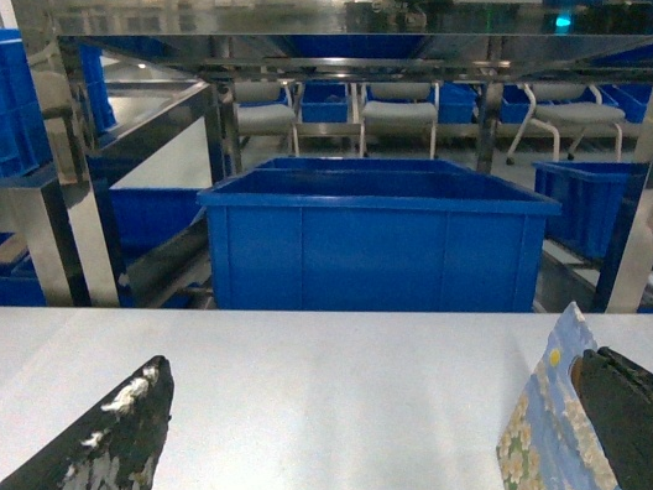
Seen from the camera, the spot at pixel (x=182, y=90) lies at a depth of 1158 mm.
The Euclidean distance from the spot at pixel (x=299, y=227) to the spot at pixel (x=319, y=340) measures 165 mm.
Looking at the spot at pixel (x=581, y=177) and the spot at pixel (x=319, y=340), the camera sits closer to the spot at pixel (x=319, y=340).
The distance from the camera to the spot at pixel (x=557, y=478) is 311 mm.
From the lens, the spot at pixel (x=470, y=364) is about 524 mm away.
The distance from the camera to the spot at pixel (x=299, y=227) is 658 mm.
